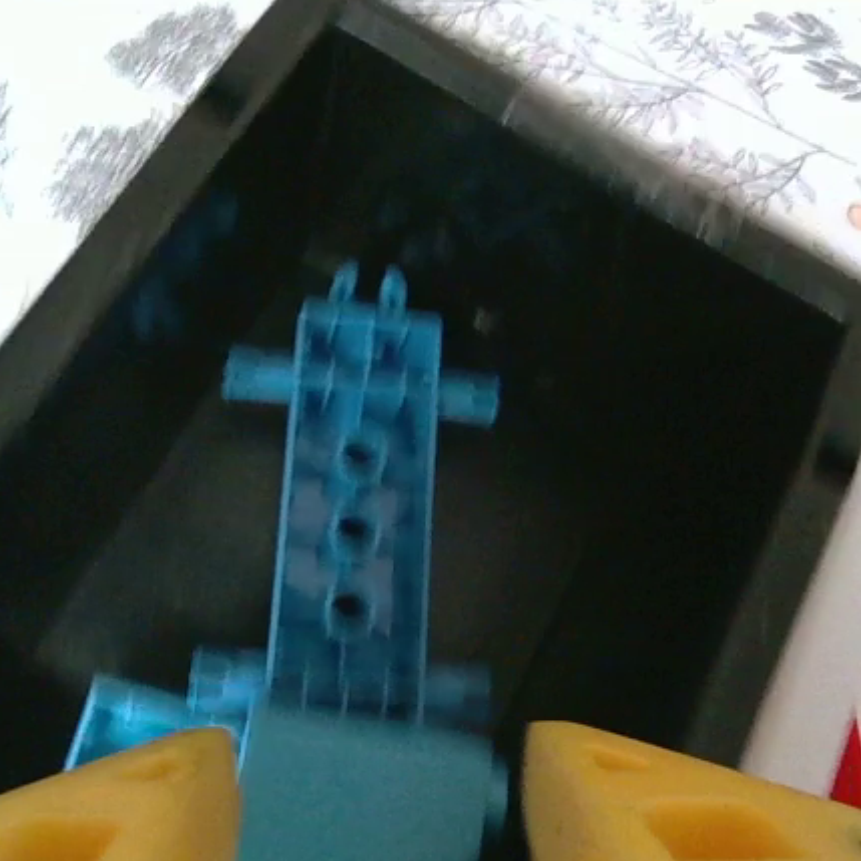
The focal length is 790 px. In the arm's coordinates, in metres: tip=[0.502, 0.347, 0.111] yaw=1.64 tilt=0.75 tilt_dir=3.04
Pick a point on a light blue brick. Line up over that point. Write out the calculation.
Light blue brick: pixel (358, 825)
Where the gripper would land: (353, 749)
Error right in the image ≈ 0.000 m
Error up in the image ≈ -0.011 m
Image right, in the arm's axes = (cos(yaw), sin(yaw)) = (cos(1.64), sin(1.64)) = (-0.069, 0.998)
Image up, in the arm's axes = (-sin(yaw), cos(yaw)) = (-0.998, -0.069)
Move = error right * image right + error up * image up = 0.000 * (-0.069, 0.998) + (-0.011) * (-0.998, -0.069) = (0.011, 0.001) m
Target = tip + move = (0.502, 0.347) + (0.011, 0.001) = (0.513, 0.348) m
Distance to move = sqrt(0.011^2 + 0.001^2) = 0.011 m
Lined up to begin with (within 0.02 m)? 0.011 < 0.02, so yes
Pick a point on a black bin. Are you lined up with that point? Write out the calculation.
Black bin: pixel (587, 161)
Where the gripper would land: (353, 749)
Error right in the image ≈ 0.037 m
Error up in the image ≈ 0.093 m
Image right, in the arm's axes = (cos(yaw), sin(yaw)) = (cos(1.64), sin(1.64)) = (-0.069, 0.998)
Image up, in the arm's axes = (-sin(yaw), cos(yaw)) = (-0.998, -0.069)
Move = error right * image right + error up * image up = 0.037 * (-0.069, 0.998) + 0.093 * (-0.998, -0.069) = (-0.095, 0.031) m
Target = tip + move = (0.502, 0.347) + (-0.095, 0.031) = (0.407, 0.378) m
Distance to move = sqrt((-0.095)^2 + 0.031^2) = 0.100 m
Lined up (within 0.02 m)? 0.100 >= 0.02, so no
